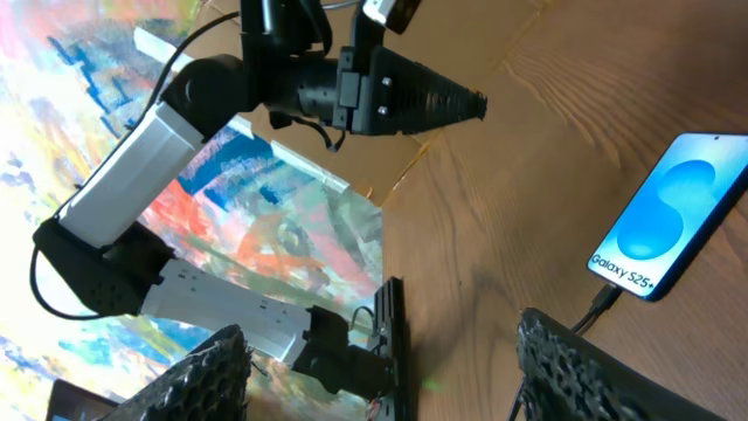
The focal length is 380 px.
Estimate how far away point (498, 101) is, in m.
0.740
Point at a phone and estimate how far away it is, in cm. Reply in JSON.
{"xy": [692, 188], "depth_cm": 31.8}
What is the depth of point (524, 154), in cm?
57.3
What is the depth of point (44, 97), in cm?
92.6
